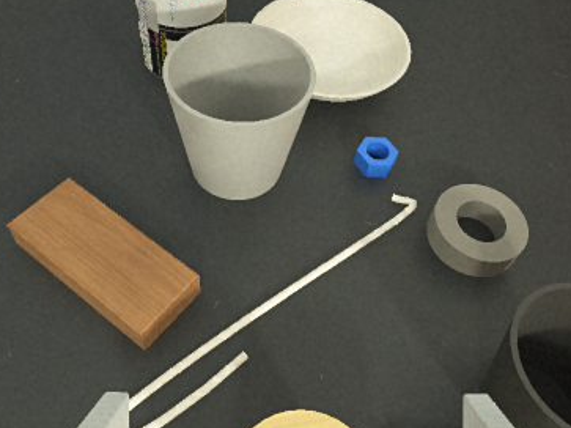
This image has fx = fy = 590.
1. I need the depth offset of the nut @ (378, 150) relative to the block @ (106, 261), please.
9.0 cm
2. What's the depth to point (504, 287)?
37.1 cm
3. Is it the case that point (35, 47) lies farther from the camera than point (378, 299)? (yes/no)
yes
4. The block @ (106, 261) to the nut @ (378, 150), how far?
20.4 cm
5. Need depth of point (488, 206) from the camera.
38.6 cm
6. distance from point (504, 287) to point (35, 47)?
39.0 cm
7. Depth of point (444, 326) from the viewer?
35.2 cm
8. Please tell me the depth of point (293, 112) as seen from the camera.
32.2 cm
